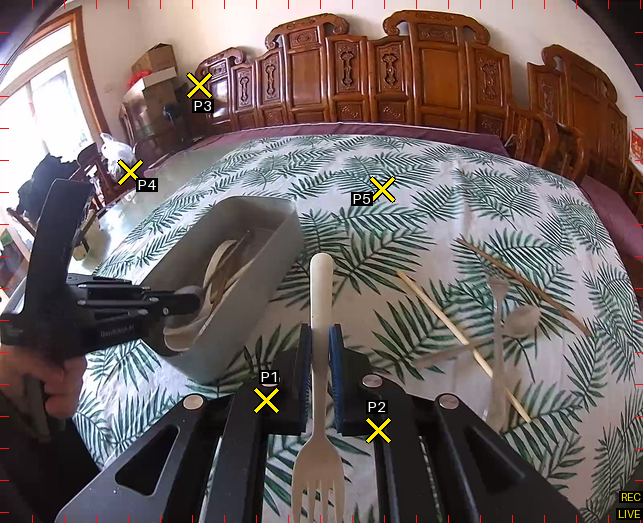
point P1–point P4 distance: 78.7 inches
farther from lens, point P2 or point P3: Point P3
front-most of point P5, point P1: Point P1
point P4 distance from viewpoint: 51.5 inches
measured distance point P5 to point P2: 13.9 inches
